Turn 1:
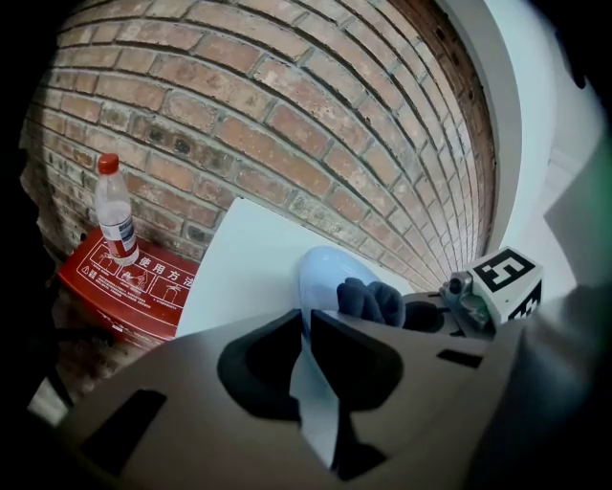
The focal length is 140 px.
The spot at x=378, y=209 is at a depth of 13.5 inches.
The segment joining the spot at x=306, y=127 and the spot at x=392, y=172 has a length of 8.6 inches.
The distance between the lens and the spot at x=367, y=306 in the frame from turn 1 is 4.2 inches.
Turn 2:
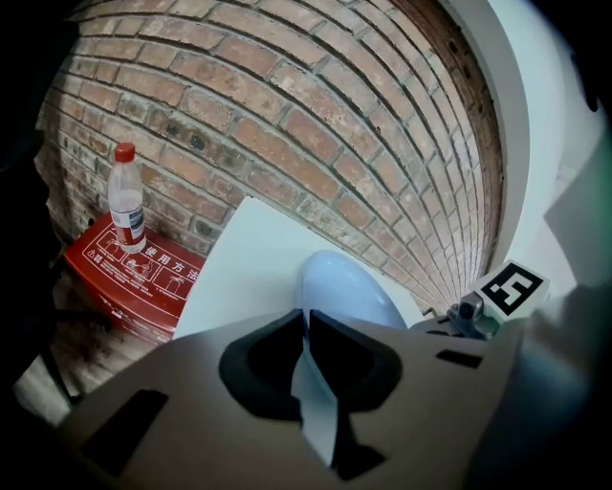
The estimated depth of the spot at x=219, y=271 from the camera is 5.0 inches.
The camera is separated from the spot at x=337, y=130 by 8.7 inches.
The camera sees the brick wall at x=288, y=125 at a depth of 8.2 inches.
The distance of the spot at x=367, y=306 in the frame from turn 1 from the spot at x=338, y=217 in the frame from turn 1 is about 10.1 inches.
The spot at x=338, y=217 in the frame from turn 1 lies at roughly 13.3 inches from the camera.
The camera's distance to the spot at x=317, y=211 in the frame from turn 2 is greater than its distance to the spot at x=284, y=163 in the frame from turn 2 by 2.7 inches.
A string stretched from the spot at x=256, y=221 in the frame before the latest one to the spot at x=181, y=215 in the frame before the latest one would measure 7.5 inches.
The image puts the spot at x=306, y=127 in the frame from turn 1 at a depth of 8.3 inches.
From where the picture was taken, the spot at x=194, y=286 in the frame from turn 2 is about 4.0 inches away.
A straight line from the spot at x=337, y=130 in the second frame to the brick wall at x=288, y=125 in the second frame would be 3.5 inches long.
